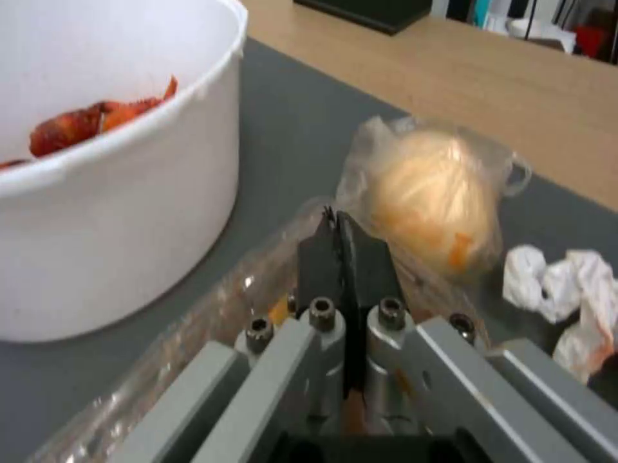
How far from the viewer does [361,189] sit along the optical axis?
0.20 meters

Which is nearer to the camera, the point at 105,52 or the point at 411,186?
the point at 411,186

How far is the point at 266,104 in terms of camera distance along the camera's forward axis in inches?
12.94

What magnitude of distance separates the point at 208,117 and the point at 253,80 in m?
0.21

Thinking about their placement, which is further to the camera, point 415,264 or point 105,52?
point 105,52

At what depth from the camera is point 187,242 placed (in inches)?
7.35

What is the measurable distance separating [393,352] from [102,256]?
14.0cm

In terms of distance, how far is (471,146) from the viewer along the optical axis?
17.8 centimetres

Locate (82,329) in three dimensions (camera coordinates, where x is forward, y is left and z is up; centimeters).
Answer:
(16.9, 12.4, -4.0)

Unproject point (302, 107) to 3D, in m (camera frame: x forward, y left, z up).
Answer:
(0.325, 0.007, 0.096)

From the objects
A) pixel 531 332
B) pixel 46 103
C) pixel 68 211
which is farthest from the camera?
pixel 46 103

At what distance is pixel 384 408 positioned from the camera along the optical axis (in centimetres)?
9.1

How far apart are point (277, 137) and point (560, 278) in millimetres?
224

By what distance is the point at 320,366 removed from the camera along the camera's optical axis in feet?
0.28

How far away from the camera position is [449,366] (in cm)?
6.7

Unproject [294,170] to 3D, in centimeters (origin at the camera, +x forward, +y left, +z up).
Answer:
(26.4, 1.2, 3.8)

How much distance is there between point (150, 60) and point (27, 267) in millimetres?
204

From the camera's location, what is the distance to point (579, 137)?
0.29 metres

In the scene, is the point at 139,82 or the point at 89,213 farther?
the point at 139,82

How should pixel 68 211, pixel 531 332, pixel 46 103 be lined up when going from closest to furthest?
pixel 68 211 < pixel 531 332 < pixel 46 103

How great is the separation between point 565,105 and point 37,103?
501 millimetres

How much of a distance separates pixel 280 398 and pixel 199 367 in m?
0.02

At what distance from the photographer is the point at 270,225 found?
228 mm
